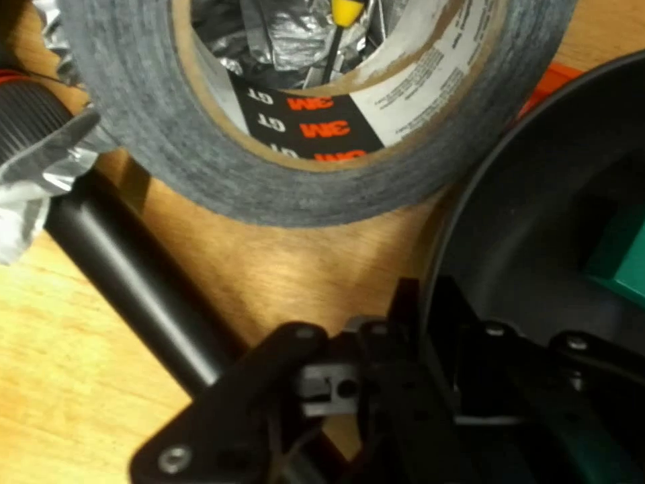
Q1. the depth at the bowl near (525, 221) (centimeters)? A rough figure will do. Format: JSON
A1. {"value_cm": 19}

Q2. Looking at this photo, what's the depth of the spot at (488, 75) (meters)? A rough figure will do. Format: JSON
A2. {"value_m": 0.14}

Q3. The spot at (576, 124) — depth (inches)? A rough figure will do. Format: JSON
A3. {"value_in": 6}

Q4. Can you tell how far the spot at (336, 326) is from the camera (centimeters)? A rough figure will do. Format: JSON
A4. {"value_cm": 21}

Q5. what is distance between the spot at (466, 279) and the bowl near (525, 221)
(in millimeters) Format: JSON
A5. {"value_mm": 32}

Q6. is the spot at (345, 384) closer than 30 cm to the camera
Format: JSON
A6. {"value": true}

